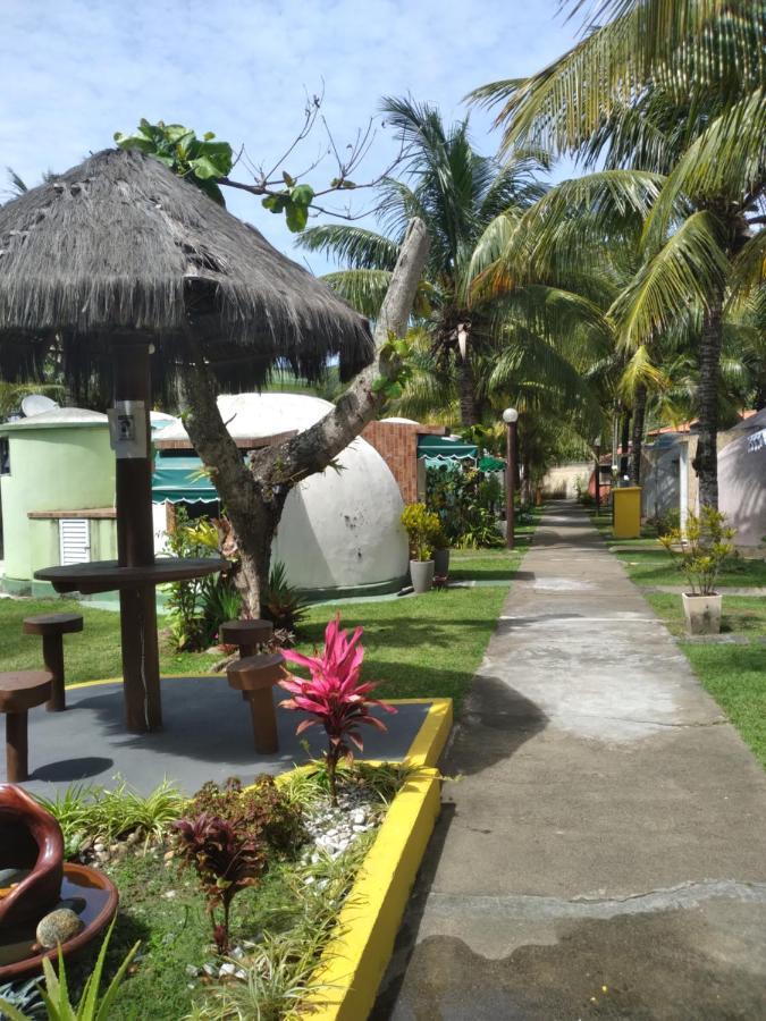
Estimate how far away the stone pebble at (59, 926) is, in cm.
287.5
